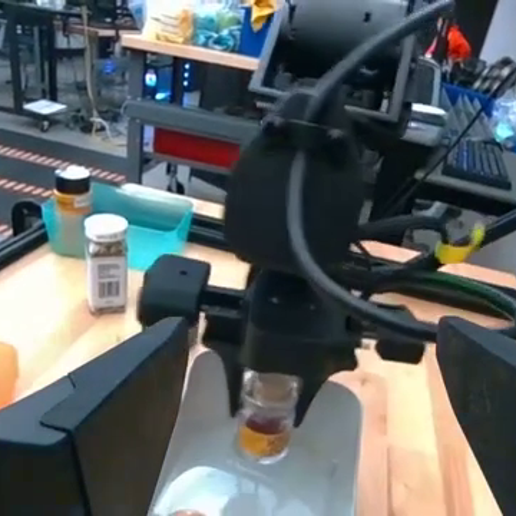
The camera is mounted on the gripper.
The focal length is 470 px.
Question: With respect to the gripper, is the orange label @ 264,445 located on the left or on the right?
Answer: left

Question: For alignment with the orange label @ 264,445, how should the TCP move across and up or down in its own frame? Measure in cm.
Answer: 1.2 cm to the left / 17.6 cm down

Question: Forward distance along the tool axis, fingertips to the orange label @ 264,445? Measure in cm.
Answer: 16.6 cm

